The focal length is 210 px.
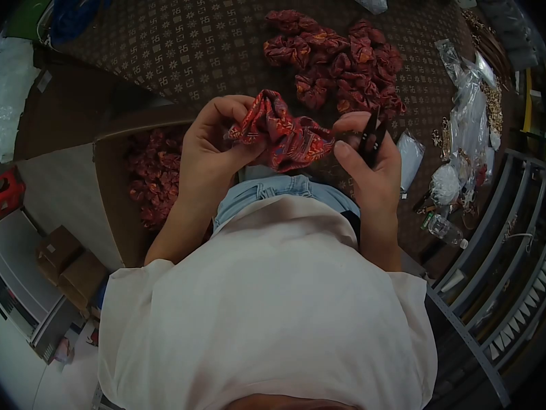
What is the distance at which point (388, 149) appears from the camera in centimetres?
18.0

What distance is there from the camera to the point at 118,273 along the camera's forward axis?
8.98 inches

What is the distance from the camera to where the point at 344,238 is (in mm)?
298

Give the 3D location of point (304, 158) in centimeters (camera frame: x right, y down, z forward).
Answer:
(2.8, -4.2, 18.2)

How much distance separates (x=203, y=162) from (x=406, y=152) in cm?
54.0

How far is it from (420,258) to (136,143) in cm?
142.4

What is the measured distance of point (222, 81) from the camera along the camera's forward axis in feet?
1.338

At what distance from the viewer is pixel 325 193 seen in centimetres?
39.4

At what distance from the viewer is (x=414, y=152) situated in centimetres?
48.4

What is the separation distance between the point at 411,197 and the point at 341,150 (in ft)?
1.734

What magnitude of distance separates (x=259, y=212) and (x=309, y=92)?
31.5cm

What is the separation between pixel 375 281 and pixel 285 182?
25.1cm

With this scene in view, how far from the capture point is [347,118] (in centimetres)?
18.1

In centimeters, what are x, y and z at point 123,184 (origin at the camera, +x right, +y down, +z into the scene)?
(-75.2, -10.4, 85.9)

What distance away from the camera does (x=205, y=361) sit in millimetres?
122

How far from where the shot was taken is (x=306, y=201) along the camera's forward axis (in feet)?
0.992

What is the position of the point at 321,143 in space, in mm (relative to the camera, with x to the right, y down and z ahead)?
(43, -55, 180)
